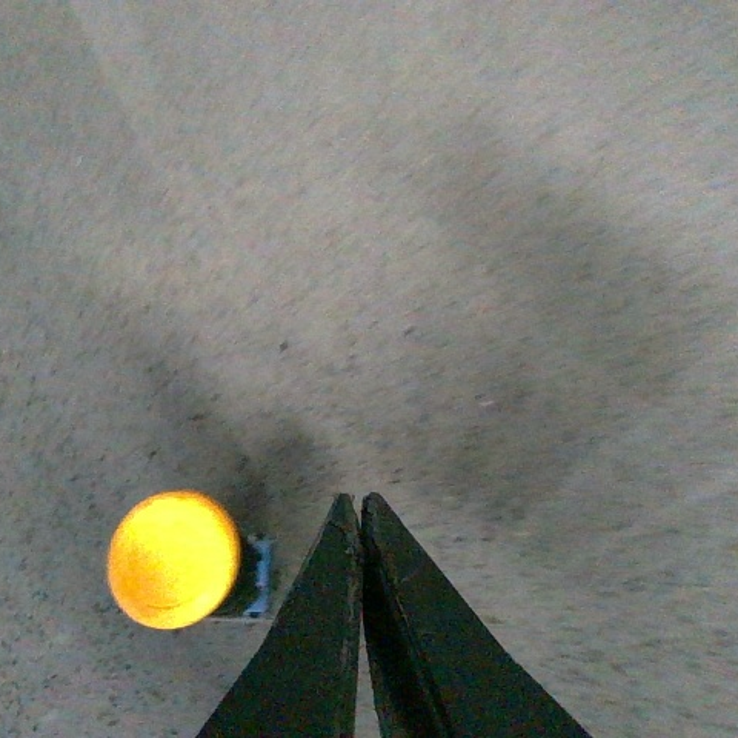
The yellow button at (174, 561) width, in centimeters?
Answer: The yellow button at (174, 561): about 3.7 centimeters.
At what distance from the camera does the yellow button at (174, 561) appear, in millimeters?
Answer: 167 millimeters from the camera.
